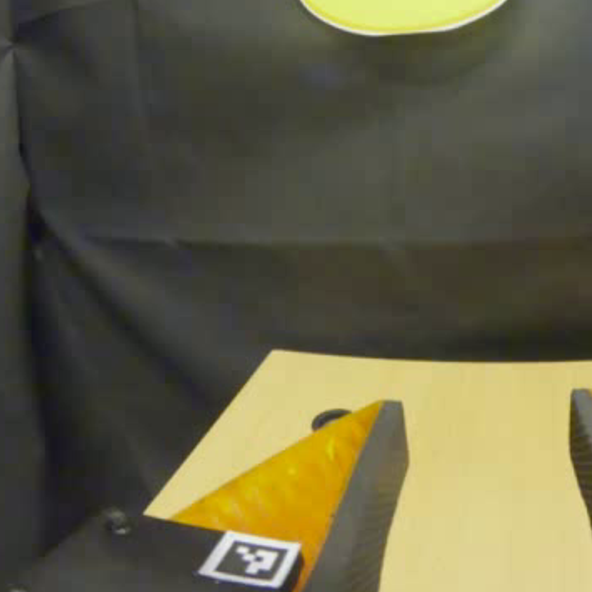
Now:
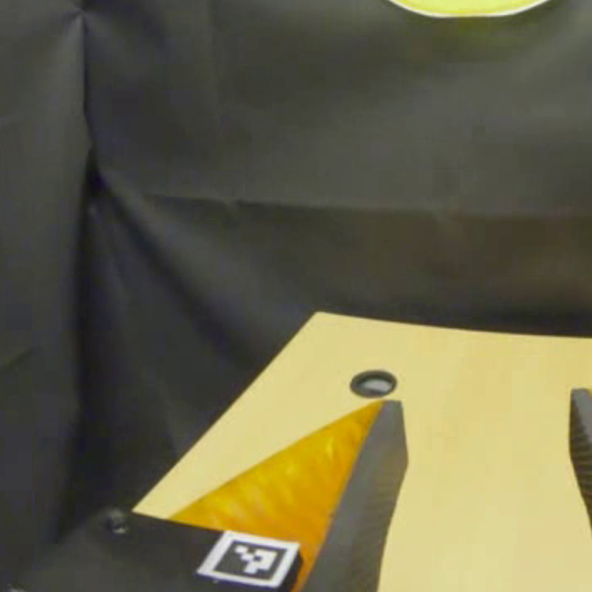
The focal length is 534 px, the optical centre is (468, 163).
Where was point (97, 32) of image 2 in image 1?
[28, 66]
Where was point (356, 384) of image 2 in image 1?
[318, 422]
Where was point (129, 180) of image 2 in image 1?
[70, 222]
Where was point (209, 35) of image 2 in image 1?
[140, 65]
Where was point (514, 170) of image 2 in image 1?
[466, 194]
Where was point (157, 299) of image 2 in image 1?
[111, 342]
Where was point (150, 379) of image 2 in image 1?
[115, 423]
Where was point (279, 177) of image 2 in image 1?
[221, 212]
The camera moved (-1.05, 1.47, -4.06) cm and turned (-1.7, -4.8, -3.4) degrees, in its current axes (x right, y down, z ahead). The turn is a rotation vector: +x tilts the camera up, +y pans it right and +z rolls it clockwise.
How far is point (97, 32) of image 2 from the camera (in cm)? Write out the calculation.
In image 1: (28, 66)
Lens distortion: too large to triangulate
Depth ~ 74.1 cm
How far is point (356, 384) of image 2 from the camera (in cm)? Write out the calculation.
In image 1: (318, 422)
Lens distortion: too large to triangulate
Depth ~ 64.7 cm
